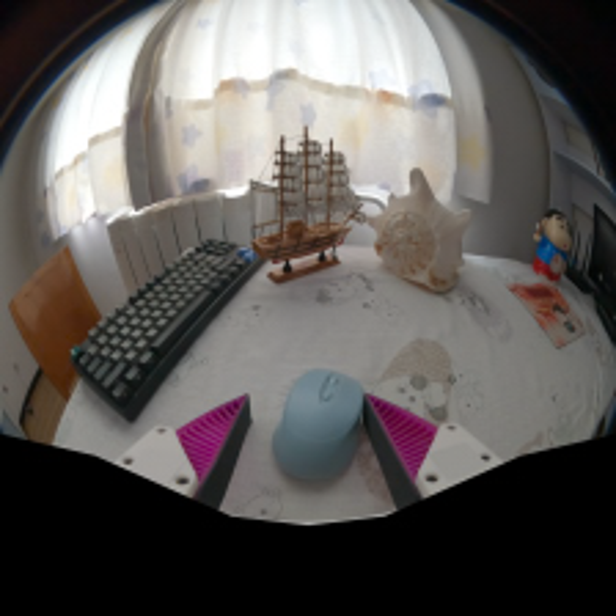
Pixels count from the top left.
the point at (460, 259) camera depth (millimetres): 344
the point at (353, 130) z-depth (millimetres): 528
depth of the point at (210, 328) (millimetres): 284
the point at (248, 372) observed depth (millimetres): 231
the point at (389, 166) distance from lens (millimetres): 519
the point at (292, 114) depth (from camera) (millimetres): 444
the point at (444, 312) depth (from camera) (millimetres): 311
